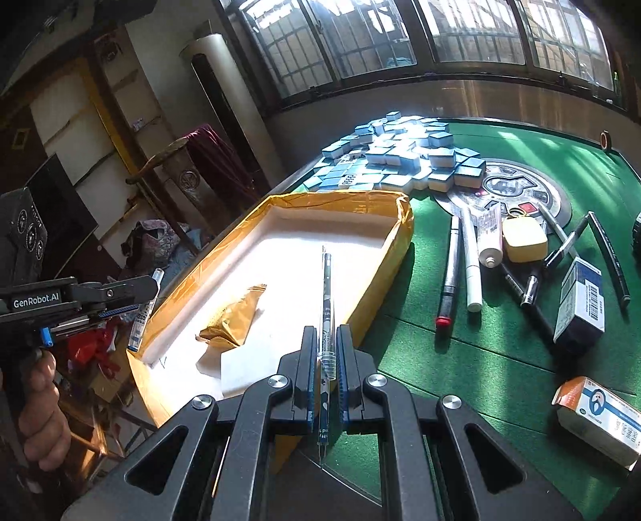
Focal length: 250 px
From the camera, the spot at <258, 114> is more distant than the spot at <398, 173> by 122 centimetres.
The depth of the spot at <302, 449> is 15 centimetres.
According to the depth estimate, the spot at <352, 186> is 37 centimetres from the camera.
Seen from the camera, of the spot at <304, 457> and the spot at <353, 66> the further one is the spot at <353, 66>.
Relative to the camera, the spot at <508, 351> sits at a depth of 14 centimetres.
